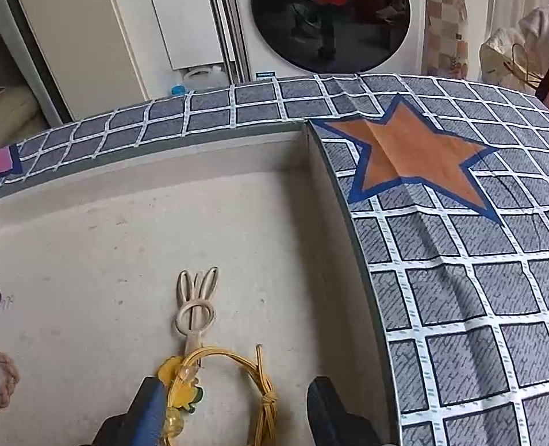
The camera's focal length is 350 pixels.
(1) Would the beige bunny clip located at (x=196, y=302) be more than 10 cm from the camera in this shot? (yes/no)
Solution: Yes.
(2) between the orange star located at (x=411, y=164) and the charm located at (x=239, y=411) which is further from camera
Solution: My answer is the orange star.
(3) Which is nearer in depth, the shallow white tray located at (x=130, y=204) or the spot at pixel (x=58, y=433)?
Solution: Pretty sure it's the spot at pixel (x=58, y=433).
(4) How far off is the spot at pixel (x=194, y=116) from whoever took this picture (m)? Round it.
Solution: Maybe 0.31 m.
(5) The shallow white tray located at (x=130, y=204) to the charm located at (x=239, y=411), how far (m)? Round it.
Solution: They're about 0.16 m apart.
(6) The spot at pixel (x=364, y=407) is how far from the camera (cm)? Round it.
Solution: Roughly 12 cm from the viewpoint.
